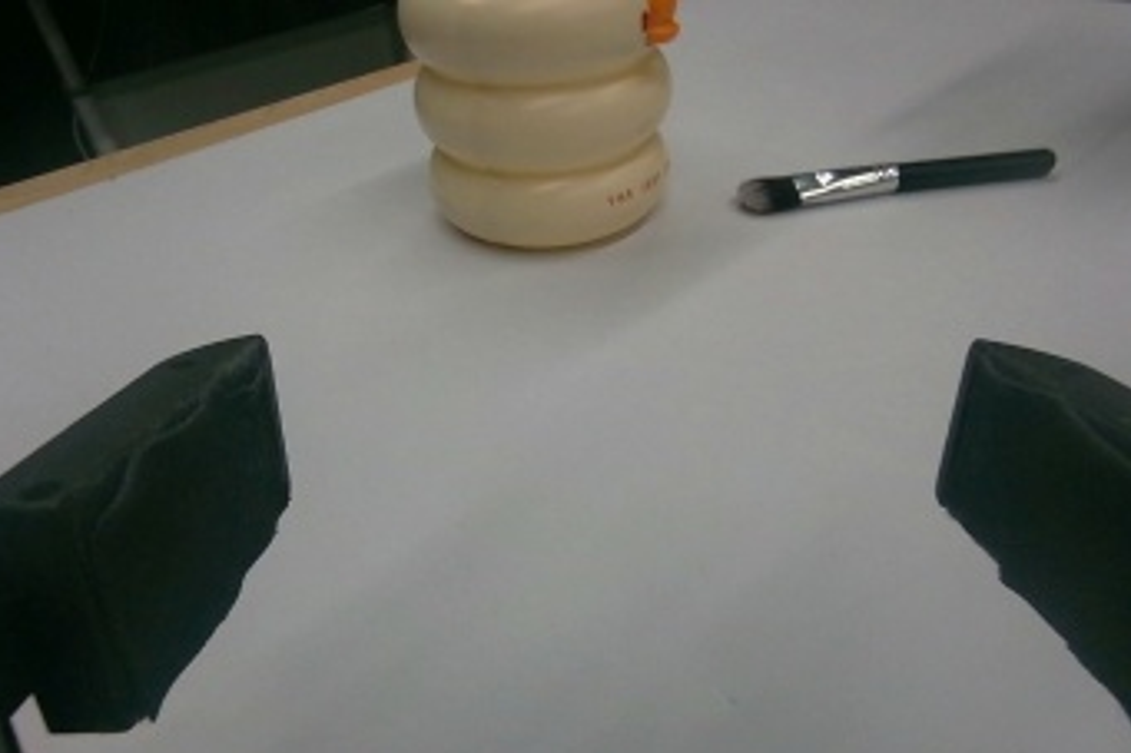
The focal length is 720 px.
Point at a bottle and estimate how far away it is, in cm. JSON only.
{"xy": [545, 74], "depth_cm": 24.6}
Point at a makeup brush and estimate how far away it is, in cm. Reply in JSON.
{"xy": [771, 194], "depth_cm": 30.6}
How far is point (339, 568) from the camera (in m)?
0.181
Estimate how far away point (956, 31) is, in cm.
49.0
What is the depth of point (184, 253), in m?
0.313
